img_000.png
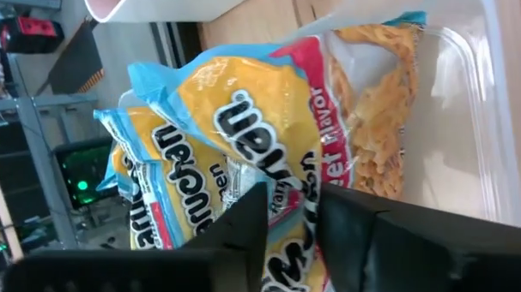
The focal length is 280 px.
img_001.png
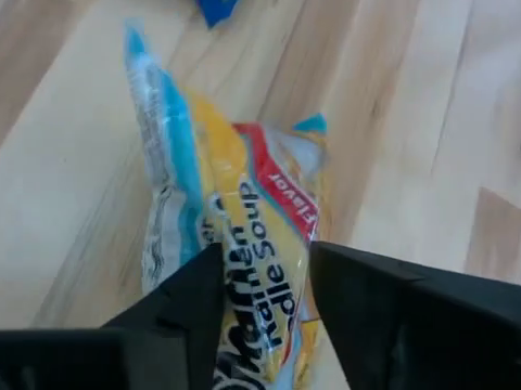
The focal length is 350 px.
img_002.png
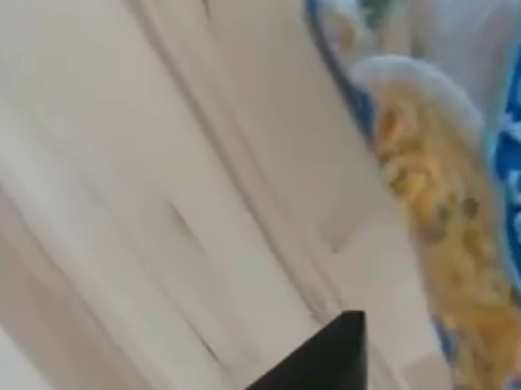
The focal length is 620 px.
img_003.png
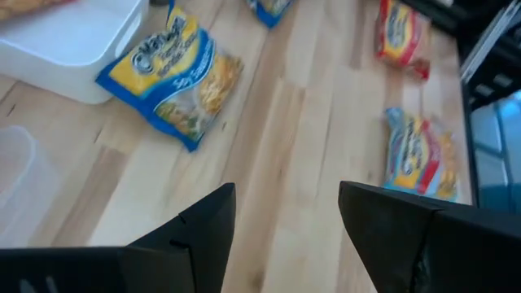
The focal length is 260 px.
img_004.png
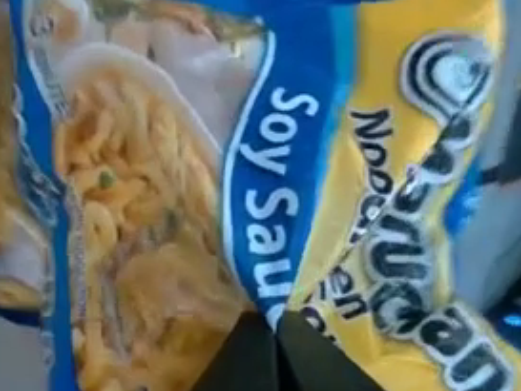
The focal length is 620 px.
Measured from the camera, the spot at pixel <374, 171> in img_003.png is 381 mm away.
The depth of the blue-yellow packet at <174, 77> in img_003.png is 272 mm.
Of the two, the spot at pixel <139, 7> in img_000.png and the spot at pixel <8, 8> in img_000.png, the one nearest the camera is the spot at pixel <139, 7> in img_000.png.
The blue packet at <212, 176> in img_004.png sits 109 mm from the camera.
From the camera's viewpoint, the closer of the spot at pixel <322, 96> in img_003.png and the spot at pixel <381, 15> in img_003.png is the spot at pixel <322, 96> in img_003.png.
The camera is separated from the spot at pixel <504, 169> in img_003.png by 2165 mm.
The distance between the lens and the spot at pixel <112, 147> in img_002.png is 240 mm.
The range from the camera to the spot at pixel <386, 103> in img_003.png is 441 mm.
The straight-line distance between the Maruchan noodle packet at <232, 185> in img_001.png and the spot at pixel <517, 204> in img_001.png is 254 mm.
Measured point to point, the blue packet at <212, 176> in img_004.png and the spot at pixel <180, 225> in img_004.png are 11 mm apart.
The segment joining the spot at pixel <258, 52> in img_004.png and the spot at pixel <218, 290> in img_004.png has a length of 43 mm.
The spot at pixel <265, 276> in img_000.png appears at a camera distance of 97 mm.
